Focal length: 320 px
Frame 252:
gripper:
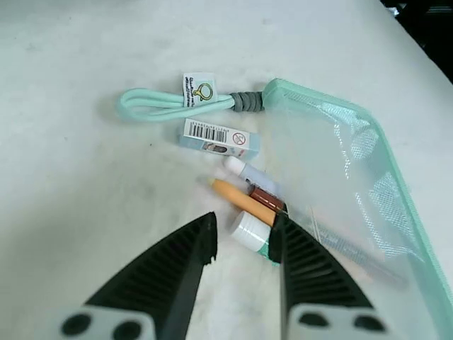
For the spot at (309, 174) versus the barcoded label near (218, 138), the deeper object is the spot at (309, 174).
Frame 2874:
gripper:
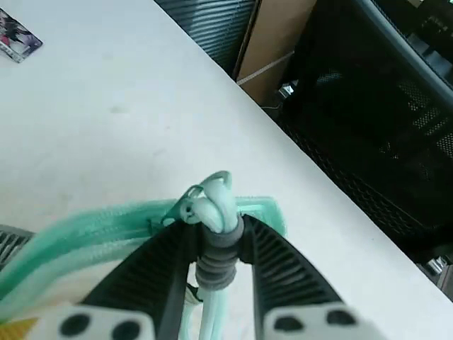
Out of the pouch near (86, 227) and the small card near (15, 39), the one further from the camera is the small card.
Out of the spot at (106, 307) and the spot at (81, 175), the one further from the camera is the spot at (81, 175).
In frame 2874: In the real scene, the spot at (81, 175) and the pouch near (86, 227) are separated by 24.7 cm, point to point.
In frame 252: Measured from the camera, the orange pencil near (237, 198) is 21.8 cm away.
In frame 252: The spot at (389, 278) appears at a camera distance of 25.3 cm.
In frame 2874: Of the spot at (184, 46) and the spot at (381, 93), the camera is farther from the spot at (184, 46).
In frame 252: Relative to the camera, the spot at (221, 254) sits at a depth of 21.5 cm.
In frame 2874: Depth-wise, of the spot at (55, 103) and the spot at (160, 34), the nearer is the spot at (55, 103).
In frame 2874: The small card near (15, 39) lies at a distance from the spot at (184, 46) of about 23.4 cm.
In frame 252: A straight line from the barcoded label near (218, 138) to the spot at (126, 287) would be 14.7 cm long.
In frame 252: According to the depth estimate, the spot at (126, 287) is 9.1 cm from the camera.
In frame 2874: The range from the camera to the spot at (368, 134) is 53.8 cm.
